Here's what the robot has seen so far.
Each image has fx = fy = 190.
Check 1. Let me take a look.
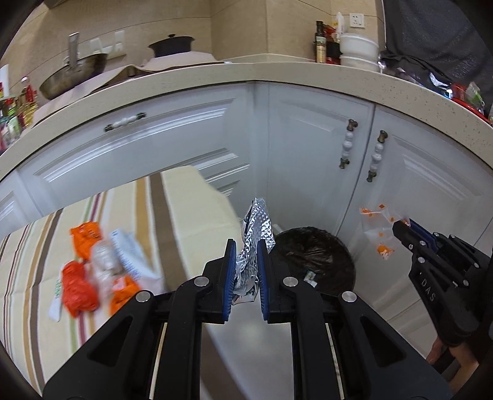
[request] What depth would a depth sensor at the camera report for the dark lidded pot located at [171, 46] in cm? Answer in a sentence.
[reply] I'd say 51.0 cm.
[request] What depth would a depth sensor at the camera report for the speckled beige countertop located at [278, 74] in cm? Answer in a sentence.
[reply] It's 43.4 cm away.
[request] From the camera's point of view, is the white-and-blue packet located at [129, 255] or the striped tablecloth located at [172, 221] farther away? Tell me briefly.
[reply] the striped tablecloth
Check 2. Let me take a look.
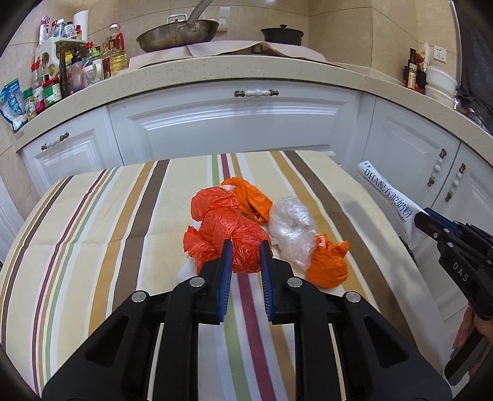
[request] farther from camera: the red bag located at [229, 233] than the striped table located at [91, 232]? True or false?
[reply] false
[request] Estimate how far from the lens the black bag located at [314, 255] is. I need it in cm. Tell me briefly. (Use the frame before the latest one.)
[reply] 53.6 cm.
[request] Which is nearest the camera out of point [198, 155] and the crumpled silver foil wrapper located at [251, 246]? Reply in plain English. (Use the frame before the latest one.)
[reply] The crumpled silver foil wrapper located at [251, 246], by the look of it.
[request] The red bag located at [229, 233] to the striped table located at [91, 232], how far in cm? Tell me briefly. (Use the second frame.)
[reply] Around 25.6 cm.
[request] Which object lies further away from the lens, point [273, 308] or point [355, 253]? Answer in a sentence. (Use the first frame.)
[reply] The more distant is point [355, 253].
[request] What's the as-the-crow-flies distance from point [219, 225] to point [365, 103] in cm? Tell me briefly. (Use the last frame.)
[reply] 70.1 cm or so.
